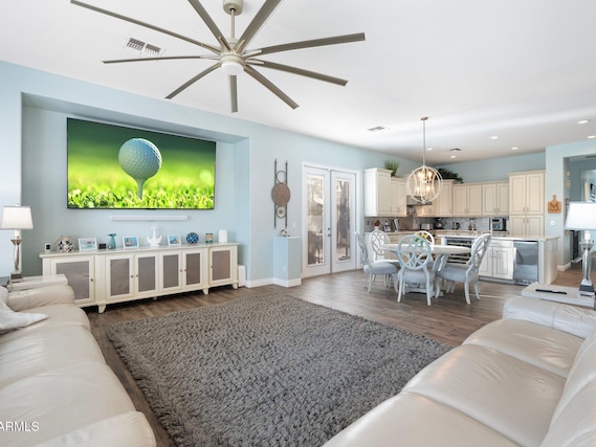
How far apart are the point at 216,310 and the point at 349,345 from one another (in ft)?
6.24

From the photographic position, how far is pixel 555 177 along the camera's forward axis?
6823 millimetres

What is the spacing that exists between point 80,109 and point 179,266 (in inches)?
95.1

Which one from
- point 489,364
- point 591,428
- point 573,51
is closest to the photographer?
point 591,428

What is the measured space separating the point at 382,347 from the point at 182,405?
5.62 feet

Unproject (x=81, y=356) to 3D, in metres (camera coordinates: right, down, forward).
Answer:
(-1.17, 0.72, 1.70)

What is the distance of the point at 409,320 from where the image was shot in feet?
11.8

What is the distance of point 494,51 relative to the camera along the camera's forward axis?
3.08 m

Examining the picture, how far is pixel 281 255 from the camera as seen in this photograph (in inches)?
222

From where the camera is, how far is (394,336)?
306 cm

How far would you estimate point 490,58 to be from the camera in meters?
3.20

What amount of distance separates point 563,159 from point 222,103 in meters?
7.16

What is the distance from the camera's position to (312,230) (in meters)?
6.62

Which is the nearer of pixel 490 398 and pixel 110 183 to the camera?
pixel 490 398

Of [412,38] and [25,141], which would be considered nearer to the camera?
[412,38]

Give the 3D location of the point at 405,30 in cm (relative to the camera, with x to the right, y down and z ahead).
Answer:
(94, -168, 274)

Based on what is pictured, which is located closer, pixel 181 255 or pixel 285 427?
pixel 285 427

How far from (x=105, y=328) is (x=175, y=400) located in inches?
75.1

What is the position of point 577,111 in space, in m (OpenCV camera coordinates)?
(4.18, -1.68, 4.69)

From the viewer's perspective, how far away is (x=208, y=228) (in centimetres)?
549

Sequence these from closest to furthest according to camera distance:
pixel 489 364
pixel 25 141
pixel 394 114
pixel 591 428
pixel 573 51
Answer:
pixel 591 428
pixel 489 364
pixel 573 51
pixel 25 141
pixel 394 114

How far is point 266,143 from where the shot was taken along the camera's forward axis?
18.6 feet

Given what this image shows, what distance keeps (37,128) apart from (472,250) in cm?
591
